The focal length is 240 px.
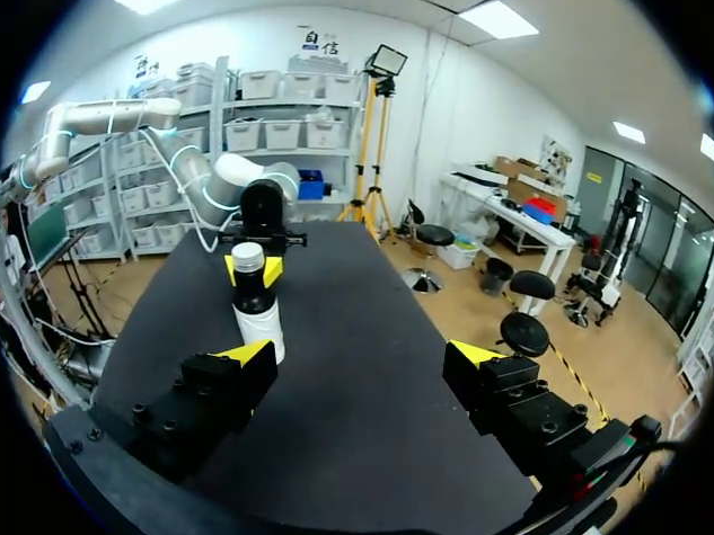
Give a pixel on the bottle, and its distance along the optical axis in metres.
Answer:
(258, 310), 0.278 metres

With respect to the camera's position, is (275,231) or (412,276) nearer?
(275,231)

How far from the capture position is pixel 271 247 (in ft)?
1.104

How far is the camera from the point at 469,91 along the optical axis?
6.686ft

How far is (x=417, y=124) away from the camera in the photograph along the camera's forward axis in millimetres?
2179

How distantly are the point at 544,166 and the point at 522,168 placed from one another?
122.9cm

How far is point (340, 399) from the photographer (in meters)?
0.313

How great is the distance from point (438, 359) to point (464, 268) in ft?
7.012

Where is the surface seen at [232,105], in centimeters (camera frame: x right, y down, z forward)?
(-96.7, -124.1, 132.6)

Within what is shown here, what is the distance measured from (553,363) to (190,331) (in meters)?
2.083

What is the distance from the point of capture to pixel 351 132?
184.0 centimetres

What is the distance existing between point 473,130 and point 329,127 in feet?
6.273

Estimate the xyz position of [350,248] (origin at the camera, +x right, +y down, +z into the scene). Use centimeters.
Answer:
(-2.1, -5.9, 72.7)

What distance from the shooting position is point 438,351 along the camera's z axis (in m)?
0.404

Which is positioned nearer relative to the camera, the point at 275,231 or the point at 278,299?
the point at 275,231

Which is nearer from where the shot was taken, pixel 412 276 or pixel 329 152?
pixel 329 152

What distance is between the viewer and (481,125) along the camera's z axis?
2308 millimetres

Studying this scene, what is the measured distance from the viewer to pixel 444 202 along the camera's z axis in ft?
8.683
